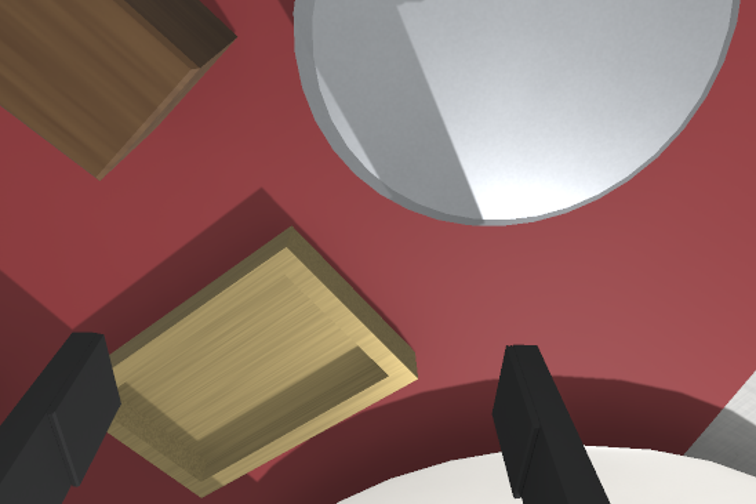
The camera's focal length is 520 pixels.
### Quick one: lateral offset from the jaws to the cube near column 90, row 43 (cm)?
left by 3.9

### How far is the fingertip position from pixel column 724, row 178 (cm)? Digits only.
12.8

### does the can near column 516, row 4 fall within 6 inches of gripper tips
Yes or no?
Yes

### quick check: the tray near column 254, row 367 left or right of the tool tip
left

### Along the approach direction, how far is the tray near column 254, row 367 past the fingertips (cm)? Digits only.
4.6

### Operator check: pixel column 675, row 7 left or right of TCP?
right

